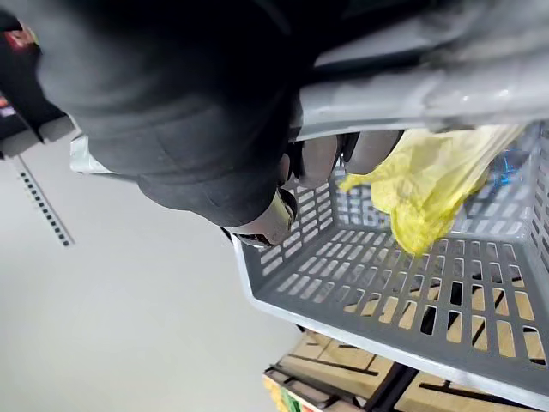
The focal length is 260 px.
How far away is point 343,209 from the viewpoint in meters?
0.407

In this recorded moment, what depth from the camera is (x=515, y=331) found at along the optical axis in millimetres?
207

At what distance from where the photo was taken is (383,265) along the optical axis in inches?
12.34

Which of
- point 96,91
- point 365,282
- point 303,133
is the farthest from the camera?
point 365,282

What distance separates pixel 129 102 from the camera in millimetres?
49

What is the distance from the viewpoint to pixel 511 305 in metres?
0.225

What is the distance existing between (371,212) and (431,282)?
0.144m

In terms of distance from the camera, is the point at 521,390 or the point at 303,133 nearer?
the point at 303,133

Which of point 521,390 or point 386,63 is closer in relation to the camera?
point 386,63

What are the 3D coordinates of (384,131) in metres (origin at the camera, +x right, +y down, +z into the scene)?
(0.039, -0.028, 0.086)

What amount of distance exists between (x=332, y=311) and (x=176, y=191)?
0.249 m

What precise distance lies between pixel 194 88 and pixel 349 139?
6.2 cm

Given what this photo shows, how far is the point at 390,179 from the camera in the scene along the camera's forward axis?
0.286 m

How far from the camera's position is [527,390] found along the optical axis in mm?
165

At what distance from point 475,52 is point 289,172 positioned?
0.063 metres

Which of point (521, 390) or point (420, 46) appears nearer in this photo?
point (420, 46)

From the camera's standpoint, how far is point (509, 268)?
0.262m

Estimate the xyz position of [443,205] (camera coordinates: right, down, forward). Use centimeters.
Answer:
(17.6, -1.0, 26.0)

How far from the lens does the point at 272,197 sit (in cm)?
8.5

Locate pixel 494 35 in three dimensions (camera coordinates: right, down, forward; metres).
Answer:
(0.047, -0.037, 0.052)

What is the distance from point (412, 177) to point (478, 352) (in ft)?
0.541

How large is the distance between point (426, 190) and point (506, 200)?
0.102 meters

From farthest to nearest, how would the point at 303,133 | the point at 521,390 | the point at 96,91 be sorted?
the point at 521,390 → the point at 303,133 → the point at 96,91
